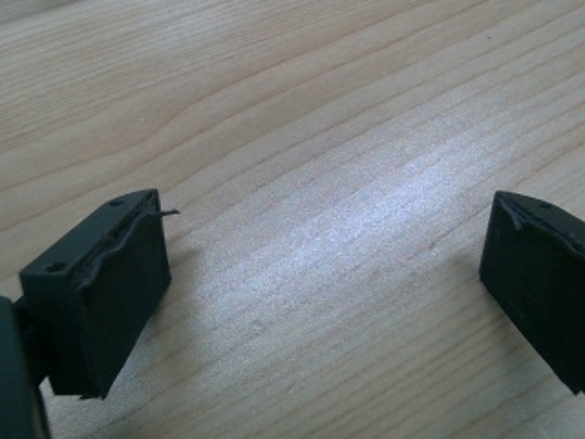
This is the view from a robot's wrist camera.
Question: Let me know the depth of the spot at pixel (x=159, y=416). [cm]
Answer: 8.8

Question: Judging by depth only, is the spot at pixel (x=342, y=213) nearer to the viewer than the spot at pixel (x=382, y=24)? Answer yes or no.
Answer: Yes.

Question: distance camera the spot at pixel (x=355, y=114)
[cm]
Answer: 12.3

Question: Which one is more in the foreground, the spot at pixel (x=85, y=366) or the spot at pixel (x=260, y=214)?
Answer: spot at pixel (x=85, y=366)

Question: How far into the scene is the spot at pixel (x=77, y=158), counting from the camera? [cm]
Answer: 11.6

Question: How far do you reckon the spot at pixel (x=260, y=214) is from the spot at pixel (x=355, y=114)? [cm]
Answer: 4.5

